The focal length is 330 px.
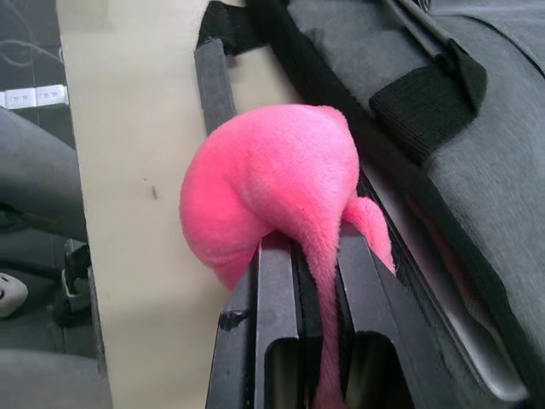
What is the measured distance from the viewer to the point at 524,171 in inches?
5.04

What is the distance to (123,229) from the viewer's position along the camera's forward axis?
157 millimetres

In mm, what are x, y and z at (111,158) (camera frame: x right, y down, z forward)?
(-85, -23, 176)

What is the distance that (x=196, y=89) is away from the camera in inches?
8.23

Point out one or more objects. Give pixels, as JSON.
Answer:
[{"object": "laptop", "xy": [463, 336]}]

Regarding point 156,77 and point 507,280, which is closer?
point 507,280

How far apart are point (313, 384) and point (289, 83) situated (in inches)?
7.39

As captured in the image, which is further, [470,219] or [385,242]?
[470,219]

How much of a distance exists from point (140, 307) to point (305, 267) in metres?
0.102

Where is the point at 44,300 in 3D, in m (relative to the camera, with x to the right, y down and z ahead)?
(-0.563, 0.243, 0.815)

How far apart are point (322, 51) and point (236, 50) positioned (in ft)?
0.228

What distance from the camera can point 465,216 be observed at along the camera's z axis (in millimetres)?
120

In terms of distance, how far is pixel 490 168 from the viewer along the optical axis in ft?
0.416

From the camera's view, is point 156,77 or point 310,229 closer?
point 310,229

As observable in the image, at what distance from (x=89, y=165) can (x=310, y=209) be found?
14.4 cm

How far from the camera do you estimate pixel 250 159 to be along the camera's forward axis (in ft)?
0.281

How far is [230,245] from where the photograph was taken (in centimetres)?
9.4

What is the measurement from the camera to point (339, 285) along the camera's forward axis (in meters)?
0.064
